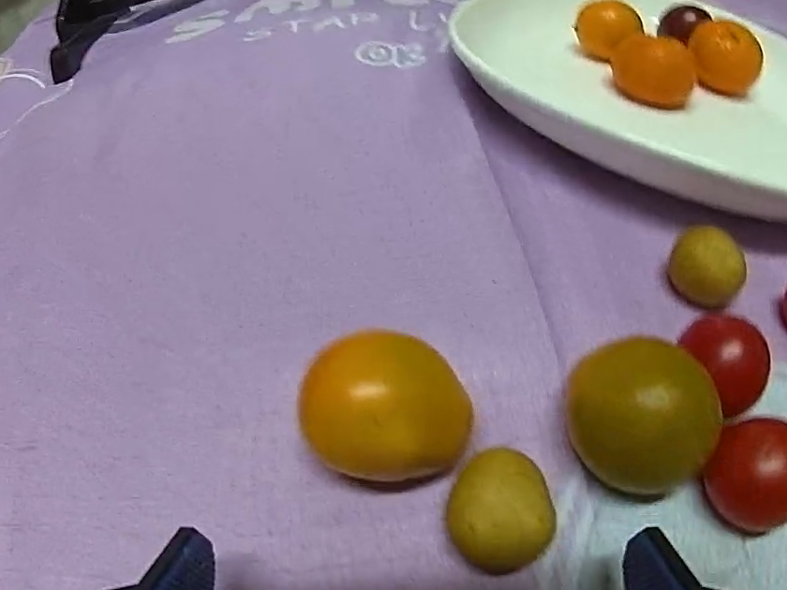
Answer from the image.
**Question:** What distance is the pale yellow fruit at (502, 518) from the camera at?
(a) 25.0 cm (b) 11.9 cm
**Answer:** b

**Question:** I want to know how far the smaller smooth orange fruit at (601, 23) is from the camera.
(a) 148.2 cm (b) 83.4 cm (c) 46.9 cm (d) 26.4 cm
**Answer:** d

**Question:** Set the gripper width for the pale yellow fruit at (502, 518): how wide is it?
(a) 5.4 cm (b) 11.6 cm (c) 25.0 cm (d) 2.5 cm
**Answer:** d

